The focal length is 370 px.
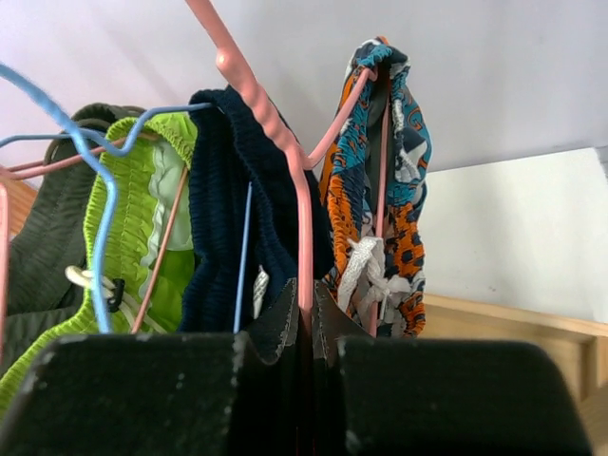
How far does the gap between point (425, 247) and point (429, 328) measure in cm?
13.7

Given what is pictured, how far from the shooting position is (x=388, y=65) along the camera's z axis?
217 mm

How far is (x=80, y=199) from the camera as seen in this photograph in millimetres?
335

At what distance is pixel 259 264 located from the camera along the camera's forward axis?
29.0 centimetres

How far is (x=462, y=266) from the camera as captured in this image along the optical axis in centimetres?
56.6

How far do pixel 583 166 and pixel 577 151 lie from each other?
3.0cm

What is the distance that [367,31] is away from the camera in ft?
1.523

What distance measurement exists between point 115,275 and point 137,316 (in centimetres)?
3.7

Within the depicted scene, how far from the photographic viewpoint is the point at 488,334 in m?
0.493

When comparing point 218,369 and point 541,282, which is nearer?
point 218,369

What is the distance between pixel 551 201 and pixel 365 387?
64.9cm

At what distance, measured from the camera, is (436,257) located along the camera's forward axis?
58.9cm

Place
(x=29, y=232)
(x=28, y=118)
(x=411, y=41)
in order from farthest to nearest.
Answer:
1. (x=28, y=118)
2. (x=411, y=41)
3. (x=29, y=232)

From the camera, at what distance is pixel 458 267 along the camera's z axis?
1.863 ft

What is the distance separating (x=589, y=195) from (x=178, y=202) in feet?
1.922

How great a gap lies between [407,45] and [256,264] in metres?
0.353

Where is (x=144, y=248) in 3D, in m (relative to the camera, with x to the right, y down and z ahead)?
(-0.139, 0.032, 0.317)

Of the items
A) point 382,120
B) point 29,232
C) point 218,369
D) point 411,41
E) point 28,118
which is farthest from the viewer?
point 28,118

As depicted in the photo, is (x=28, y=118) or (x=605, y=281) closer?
(x=605, y=281)

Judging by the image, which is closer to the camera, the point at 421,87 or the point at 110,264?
the point at 110,264

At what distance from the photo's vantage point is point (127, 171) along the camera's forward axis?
32.1cm

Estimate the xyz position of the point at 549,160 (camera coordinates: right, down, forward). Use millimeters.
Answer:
(399, -82, 596)

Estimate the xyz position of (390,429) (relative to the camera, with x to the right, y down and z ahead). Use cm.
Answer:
(0.8, 2.1, 3.5)
